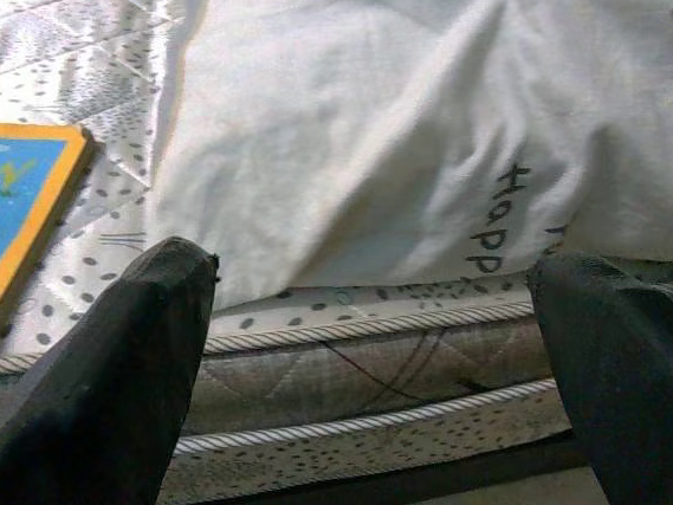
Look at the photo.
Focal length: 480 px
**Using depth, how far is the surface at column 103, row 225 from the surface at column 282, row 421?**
17.0cm.

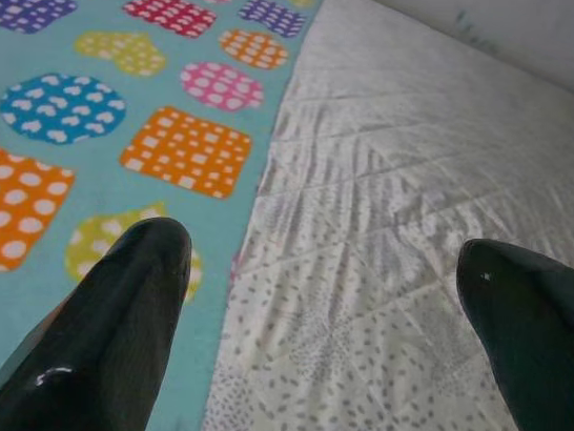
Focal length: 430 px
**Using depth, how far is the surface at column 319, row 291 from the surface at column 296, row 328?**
5.5cm.

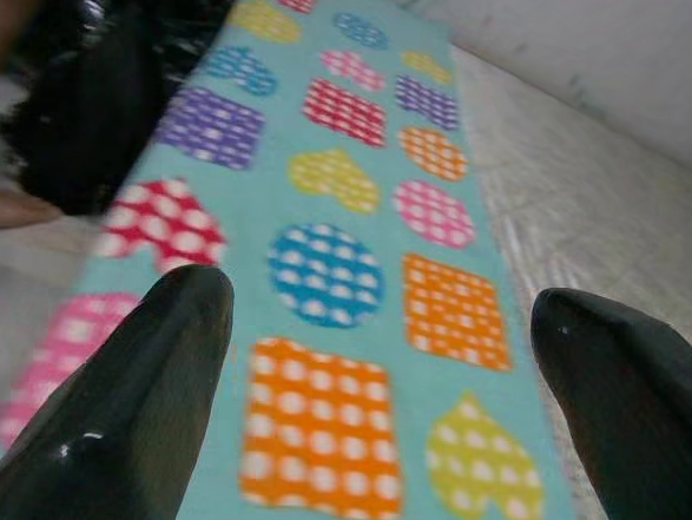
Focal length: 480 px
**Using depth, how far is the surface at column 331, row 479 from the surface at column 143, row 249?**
25.2cm.

